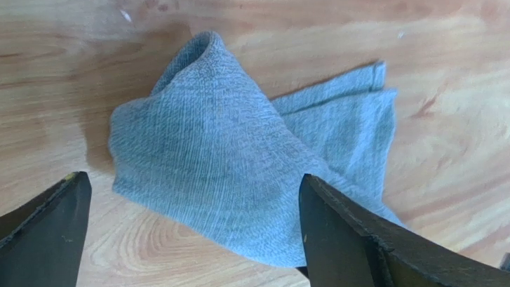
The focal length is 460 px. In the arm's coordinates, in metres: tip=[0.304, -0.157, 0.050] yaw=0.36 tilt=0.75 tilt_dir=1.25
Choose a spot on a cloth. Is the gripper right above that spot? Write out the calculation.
Cloth: at (217, 149)
Spot straight below the gripper: (170, 166)
Error right in the image ≈ 0.017 m
Error up in the image ≈ 0.005 m
Image right, in the arm's axes = (cos(yaw), sin(yaw)) = (cos(0.36), sin(0.36)) = (0.936, 0.352)
Image up, in the arm's axes = (-sin(yaw), cos(yaw)) = (-0.352, 0.936)
Move = error right · image right + error up · image up = 0.017 · (0.936, 0.352) + 0.005 · (-0.352, 0.936) = (0.014, 0.011) m
Goal = tip + move = (0.304, -0.157) + (0.014, 0.011) = (0.318, -0.146) m
Length of the move = √(0.014² + 0.011²) = 0.018 m
Lined up (within 0.02 m)? 0.018 < 0.02, so yes
